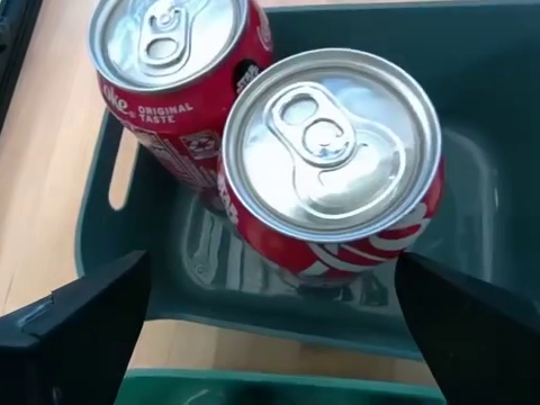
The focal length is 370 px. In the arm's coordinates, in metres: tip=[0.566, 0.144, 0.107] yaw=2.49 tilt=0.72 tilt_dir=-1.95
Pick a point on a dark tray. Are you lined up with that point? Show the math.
Dark tray: at (518, 68)
Spot straight below the gripper: (261, 269)
Gap right in the image ≈ 0.114 m
Gap up in the image ≈ 0.097 m
Image right, in the arm's axes = (cos(yaw), sin(yaw)) = (cos(2.49), sin(2.49)) = (-0.795, 0.606)
Image up, in the arm's axes = (-sin(yaw), cos(yaw)) = (-0.606, -0.795)
Move = gap right · image right + gap up · image up = 0.114 · (-0.795, 0.606) + 0.097 · (-0.606, -0.795) = (-0.149, -0.008) m
Goal = tip + move = (0.566, 0.144) + (-0.149, -0.008) = (0.417, 0.136) m
Length of the move = √((-0.149)² + (-0.008)²) = 0.149 m
Lined up (within 0.02 m)? 0.149 ≥ 0.02, so no
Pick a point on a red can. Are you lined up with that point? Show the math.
Red can: at (332, 159)
Spot straight below the gripper: (261, 269)
Gap right in the image ≈ 0.022 m
Gap up in the image ≈ 0.024 m
Image right, in the arm's axes = (cos(yaw), sin(yaw)) = (cos(2.49), sin(2.49)) = (-0.795, 0.606)
Image up, in the arm's axes = (-sin(yaw), cos(yaw)) = (-0.606, -0.795)
Move = gap right · image right + gap up · image up = 0.022 · (-0.795, 0.606) + 0.024 · (-0.606, -0.795) = (-0.032, -0.006) m
Goal = tip + move = (0.566, 0.144) + (-0.032, -0.006) = (0.534, 0.138) m
Length of the move = √((-0.032)² + (-0.006)²) = 0.033 m
Lined up (within 0.02 m)? 0.033 ≥ 0.02, so no
